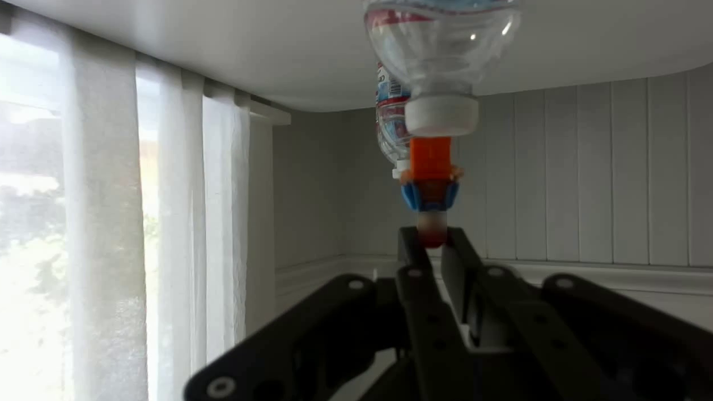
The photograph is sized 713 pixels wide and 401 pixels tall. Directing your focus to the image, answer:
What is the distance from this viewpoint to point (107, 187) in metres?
0.571

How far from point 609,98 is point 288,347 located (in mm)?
1185

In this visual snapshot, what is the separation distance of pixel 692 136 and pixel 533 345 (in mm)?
1173

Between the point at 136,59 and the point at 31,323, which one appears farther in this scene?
the point at 136,59

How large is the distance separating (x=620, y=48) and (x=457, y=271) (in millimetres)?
605

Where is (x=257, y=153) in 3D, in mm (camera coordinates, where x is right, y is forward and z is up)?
(-216, 906, 102)

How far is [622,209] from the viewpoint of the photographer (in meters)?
1.047

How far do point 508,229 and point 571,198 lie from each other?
18.1 cm

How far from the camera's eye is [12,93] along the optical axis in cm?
50.3

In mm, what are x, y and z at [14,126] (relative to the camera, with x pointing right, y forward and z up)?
(-417, 509, 91)

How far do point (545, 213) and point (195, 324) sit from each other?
0.909 m

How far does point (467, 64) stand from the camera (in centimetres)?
15.2

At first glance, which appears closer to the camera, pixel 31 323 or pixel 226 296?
pixel 31 323

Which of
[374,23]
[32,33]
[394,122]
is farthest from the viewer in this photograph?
[32,33]

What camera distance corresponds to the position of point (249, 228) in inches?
34.86

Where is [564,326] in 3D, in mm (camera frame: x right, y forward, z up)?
(47, 94, -29)

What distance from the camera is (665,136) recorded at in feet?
3.266

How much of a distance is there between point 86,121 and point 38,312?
0.831ft

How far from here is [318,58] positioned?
2.098ft

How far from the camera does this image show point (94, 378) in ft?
1.852

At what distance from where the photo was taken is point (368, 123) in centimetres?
130.4

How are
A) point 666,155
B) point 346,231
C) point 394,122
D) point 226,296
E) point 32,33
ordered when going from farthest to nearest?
point 346,231 → point 666,155 → point 226,296 → point 32,33 → point 394,122
